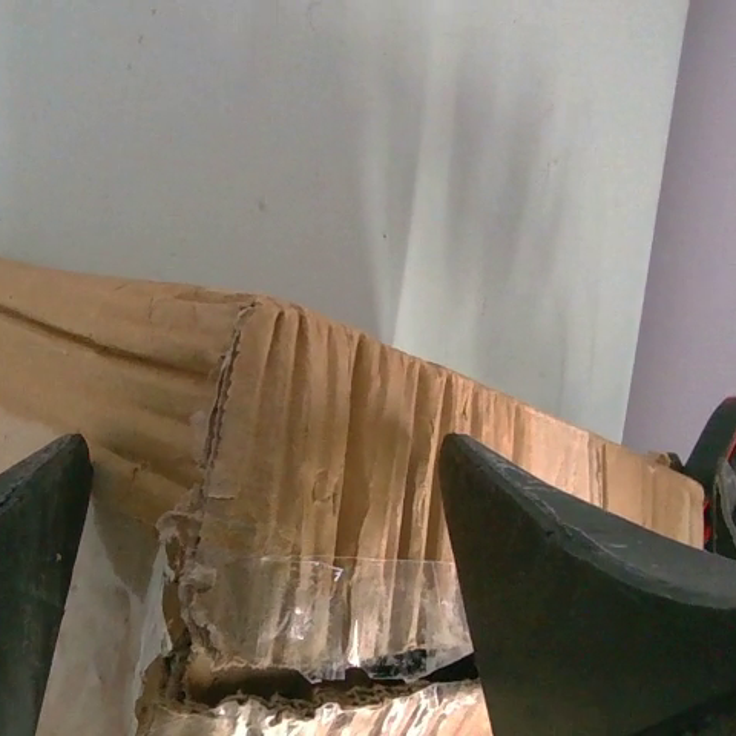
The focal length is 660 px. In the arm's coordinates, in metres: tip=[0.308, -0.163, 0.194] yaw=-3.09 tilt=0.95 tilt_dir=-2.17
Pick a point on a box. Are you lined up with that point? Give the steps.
Box: pixel (264, 560)
Where the gripper would land if lowered vertically: (265, 447)
Error right in the picture ≈ -0.019 m
Error up in the picture ≈ -0.013 m
Picture right, in the arm's axes = (cos(yaw), sin(yaw)) = (cos(-3.09), sin(-3.09)) = (-0.999, -0.052)
Picture up, in the arm's axes = (-sin(yaw), cos(yaw)) = (0.052, -0.999)
Move = error right × picture right + error up × picture up = -0.019 × (-0.999, -0.052) + (-0.013) × (0.052, -0.999) = (0.018, 0.014) m
Target = tip + move = (0.308, -0.163) + (0.018, 0.014) = (0.326, -0.149) m
Distance to move = √(0.018² + 0.014²) = 0.023 m
Lined up (within 0.02 m)? 0.023 ≥ 0.02, so no
